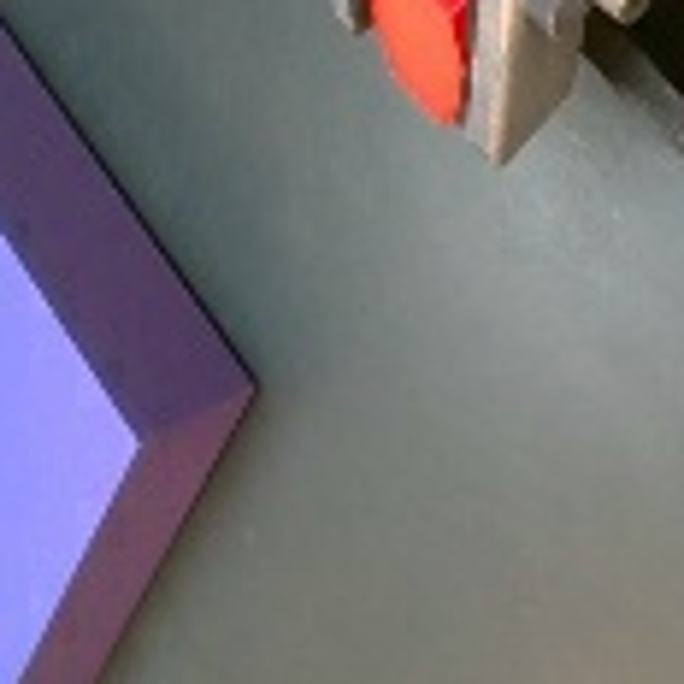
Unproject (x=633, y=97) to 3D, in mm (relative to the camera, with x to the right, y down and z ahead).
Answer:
(53, -34, 164)

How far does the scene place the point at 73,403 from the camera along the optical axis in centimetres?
23.3

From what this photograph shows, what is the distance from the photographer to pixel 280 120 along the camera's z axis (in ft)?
0.844

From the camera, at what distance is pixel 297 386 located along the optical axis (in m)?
0.265

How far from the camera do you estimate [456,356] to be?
0.241 m

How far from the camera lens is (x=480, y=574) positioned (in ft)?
0.805

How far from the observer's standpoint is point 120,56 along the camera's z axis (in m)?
0.281

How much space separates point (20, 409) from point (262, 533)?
0.075m

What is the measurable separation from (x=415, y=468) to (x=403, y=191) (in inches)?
2.20

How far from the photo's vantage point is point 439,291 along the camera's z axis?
0.240 m

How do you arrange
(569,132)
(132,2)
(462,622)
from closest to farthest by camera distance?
1. (569,132)
2. (462,622)
3. (132,2)

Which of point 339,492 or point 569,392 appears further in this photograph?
point 339,492

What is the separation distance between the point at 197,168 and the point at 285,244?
34 millimetres

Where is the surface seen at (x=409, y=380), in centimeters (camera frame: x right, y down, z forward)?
(1.8, 0.7, 24.8)

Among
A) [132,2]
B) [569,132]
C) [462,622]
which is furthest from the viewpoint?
[132,2]

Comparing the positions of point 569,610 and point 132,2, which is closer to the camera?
point 569,610

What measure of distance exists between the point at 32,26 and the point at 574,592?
210 millimetres

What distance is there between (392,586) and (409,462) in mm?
27

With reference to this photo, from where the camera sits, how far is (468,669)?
9.87 inches

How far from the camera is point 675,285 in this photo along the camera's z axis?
0.211m

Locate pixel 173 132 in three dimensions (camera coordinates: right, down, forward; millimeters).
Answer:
(-50, -47, 275)

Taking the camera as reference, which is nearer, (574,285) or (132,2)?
(574,285)

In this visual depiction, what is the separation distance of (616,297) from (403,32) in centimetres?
9.4
